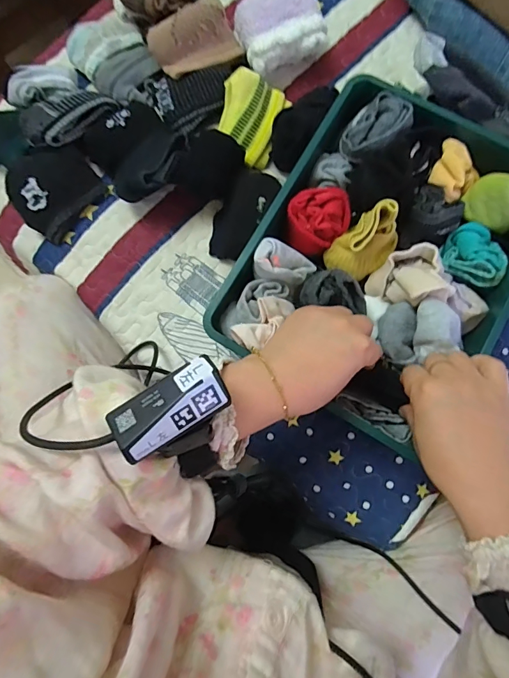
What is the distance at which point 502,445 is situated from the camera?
0.918ft

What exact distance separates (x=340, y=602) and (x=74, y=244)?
48.2 centimetres

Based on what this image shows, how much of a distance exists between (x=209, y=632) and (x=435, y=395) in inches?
8.99

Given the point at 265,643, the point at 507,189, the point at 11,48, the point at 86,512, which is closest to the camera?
the point at 86,512

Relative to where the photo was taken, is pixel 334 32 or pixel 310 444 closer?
pixel 310 444

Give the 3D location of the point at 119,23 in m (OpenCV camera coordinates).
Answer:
(-0.167, -0.390, 0.500)

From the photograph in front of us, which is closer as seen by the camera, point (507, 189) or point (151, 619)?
point (151, 619)

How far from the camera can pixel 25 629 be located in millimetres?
196

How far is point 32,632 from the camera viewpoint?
19.9 centimetres

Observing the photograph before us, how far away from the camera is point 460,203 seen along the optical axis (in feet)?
1.27

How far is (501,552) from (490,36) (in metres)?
0.54

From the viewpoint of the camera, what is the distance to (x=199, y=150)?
1.508ft

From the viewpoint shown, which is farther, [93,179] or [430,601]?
[93,179]

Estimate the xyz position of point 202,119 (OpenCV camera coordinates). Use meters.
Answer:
(-0.060, -0.254, 0.470)

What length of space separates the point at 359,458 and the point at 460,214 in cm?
25.9

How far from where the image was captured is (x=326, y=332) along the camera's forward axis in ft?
1.00

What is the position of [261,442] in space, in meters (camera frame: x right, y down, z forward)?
(0.007, 0.108, 0.431)

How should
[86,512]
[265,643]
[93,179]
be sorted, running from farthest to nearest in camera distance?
[93,179], [265,643], [86,512]

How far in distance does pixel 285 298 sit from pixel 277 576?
23.7 centimetres

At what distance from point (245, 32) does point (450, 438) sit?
0.48m

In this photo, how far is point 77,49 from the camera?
49.2 cm

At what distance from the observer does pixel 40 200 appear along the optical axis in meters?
0.45

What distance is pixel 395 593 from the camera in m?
0.39
